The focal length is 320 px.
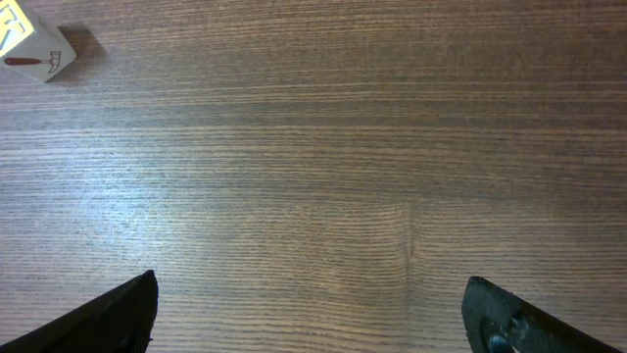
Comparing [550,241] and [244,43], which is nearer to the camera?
[550,241]

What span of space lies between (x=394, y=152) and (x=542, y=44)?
4.27 inches

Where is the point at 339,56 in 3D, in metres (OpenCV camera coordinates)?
(0.018, -0.073, 0.194)

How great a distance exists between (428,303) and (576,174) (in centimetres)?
10.9

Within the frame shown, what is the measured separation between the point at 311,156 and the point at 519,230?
0.401 feet

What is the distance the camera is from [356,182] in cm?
18.3

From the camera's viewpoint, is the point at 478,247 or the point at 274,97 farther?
the point at 274,97

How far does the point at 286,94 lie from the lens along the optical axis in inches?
7.63

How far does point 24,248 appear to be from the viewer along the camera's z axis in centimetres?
19.5

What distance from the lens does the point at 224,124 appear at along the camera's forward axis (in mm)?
195

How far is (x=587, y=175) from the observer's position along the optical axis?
0.173 metres

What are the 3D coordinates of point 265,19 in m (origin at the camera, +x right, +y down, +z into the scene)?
(-0.028, -0.099, 0.201)

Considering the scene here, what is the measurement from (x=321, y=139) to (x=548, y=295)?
14.8 centimetres

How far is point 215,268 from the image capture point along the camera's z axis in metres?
0.184

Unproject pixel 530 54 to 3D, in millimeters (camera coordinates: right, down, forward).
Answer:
(129, -71, 185)

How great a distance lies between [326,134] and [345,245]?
0.065 m

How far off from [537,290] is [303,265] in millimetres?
126

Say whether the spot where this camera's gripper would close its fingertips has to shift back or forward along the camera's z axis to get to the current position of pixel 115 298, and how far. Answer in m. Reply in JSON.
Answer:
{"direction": "back", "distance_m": 0.019}

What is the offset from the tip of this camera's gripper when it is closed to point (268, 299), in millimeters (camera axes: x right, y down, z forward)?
(-23, 35, 84)

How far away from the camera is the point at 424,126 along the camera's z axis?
184mm

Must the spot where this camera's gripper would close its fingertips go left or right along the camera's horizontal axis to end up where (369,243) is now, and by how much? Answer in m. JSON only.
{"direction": "right", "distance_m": 0.033}

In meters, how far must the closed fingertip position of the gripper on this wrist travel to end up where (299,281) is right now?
0.088

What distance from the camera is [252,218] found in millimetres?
186

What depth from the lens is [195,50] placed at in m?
0.203

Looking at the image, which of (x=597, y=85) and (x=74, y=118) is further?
(x=74, y=118)
